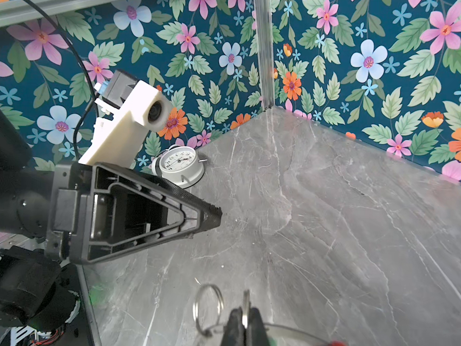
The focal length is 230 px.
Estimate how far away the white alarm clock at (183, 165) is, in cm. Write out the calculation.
True span ≈ 12.9 cm
Edges: (160, 154), (202, 175)
Span in pixels = sqrt((202 - 160)^2 + (175 - 154)^2) = 47 px
Distance from the camera = focal length * true span / span in pixels = 230 * 12.9 / 47 = 63.1 cm
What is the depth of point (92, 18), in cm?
50.2
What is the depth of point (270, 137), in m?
0.71
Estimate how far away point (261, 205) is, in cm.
52.7
